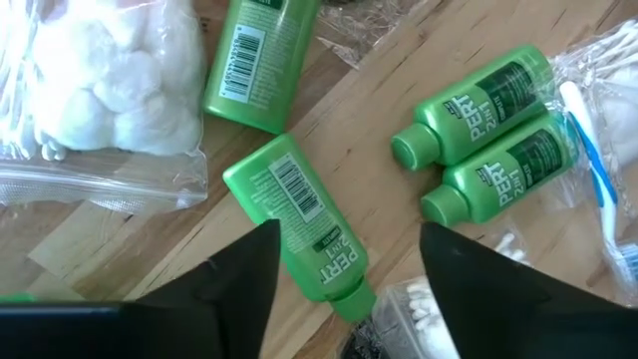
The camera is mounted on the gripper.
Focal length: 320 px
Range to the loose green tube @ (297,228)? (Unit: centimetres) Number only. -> 14.9
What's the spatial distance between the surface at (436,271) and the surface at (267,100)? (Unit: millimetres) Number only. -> 99
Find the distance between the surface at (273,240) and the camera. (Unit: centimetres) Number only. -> 9.2
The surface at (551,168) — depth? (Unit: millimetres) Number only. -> 181
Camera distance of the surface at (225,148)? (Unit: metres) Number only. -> 0.160
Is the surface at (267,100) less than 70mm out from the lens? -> no
